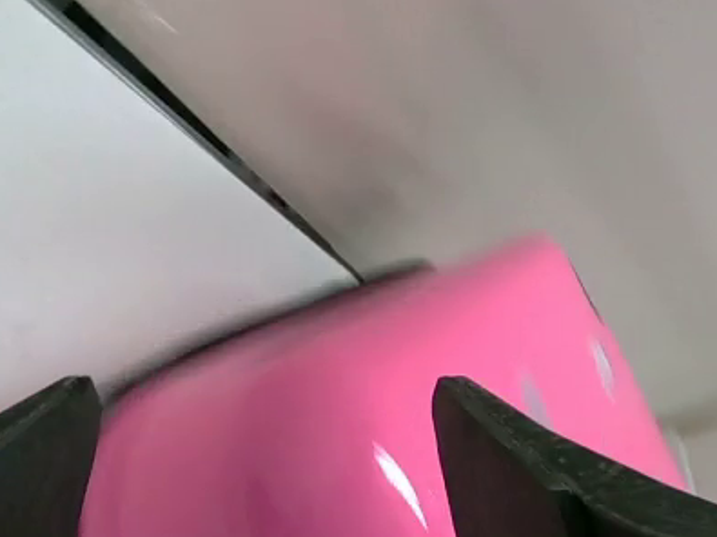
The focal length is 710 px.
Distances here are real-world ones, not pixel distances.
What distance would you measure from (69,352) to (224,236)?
0.581 feet

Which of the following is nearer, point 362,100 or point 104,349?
point 104,349

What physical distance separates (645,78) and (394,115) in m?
0.18

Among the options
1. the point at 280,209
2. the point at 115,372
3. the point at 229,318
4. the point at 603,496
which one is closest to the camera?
the point at 603,496

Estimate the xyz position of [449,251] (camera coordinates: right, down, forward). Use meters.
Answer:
(0.083, -0.015, 0.676)

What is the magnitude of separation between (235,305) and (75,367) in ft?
0.50

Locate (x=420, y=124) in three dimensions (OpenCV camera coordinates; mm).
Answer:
(46, -111, 565)

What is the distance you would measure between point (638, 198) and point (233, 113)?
34.7 centimetres

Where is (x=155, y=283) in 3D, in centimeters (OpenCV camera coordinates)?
(-13.1, 1.0, 44.6)

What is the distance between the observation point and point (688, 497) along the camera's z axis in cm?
8.5

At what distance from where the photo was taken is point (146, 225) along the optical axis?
457 millimetres

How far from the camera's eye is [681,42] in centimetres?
51.6

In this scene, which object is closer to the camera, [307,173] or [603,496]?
[603,496]

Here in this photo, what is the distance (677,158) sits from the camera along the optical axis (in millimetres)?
596

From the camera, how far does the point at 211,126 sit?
0.56 meters

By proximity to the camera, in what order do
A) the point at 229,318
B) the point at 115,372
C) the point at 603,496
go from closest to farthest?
1. the point at 603,496
2. the point at 115,372
3. the point at 229,318

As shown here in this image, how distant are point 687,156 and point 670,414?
43.7cm

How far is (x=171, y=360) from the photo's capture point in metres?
0.43

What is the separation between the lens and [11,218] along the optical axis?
0.37m

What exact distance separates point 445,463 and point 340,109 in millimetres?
443

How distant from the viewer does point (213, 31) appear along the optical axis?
0.50 meters

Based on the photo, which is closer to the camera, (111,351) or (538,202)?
(111,351)

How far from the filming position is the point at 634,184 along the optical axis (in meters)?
0.62
